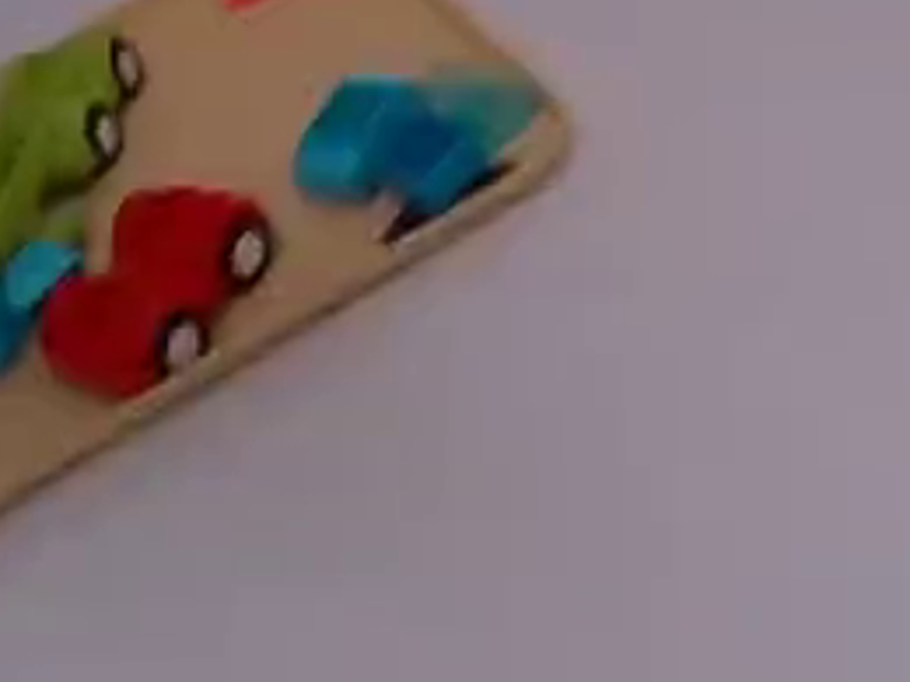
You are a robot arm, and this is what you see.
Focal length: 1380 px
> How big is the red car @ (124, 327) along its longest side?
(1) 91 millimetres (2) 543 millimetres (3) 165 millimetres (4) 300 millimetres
1
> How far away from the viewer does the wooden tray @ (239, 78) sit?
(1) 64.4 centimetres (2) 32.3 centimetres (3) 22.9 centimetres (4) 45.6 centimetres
1
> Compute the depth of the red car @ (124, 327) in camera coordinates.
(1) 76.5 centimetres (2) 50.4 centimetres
2
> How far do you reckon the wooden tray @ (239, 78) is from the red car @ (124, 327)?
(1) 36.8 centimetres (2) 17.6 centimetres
2
